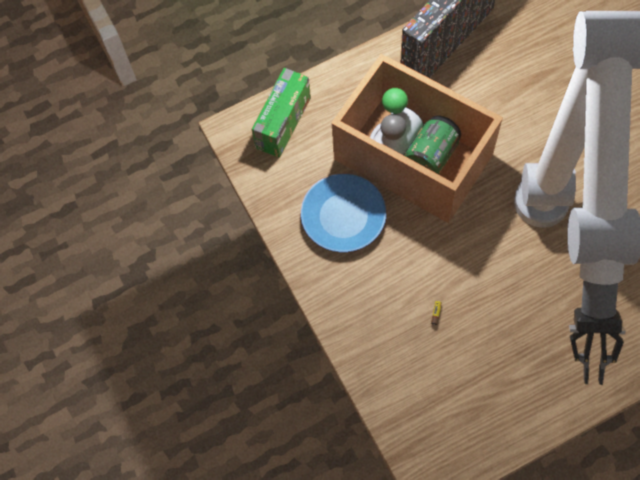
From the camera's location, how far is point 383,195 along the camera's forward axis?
2.214 m

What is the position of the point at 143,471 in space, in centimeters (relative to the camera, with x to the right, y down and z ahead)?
(-51.9, 68.0, 291.7)

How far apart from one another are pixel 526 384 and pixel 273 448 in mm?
1097

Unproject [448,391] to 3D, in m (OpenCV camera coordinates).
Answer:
(0.264, 0.311, 2.040)

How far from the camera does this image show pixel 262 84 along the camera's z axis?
3397 mm

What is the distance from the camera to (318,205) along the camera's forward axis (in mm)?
2203

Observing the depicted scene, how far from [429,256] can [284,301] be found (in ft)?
3.340

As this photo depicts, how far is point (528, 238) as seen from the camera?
2160 millimetres

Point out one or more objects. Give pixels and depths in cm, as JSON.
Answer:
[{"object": "box", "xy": [281, 112], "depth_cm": 219.6}, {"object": "ball", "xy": [394, 101], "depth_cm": 211.2}]

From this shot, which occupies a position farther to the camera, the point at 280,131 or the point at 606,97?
the point at 280,131

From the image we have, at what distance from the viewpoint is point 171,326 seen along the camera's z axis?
3.082 m

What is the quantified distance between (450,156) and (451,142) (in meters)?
0.039

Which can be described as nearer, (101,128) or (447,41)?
(447,41)

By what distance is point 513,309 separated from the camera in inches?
82.71

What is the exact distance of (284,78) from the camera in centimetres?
222.9

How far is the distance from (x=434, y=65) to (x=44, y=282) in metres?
1.528

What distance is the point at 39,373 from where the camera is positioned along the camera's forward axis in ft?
9.983

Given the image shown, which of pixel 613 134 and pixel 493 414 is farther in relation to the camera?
pixel 493 414
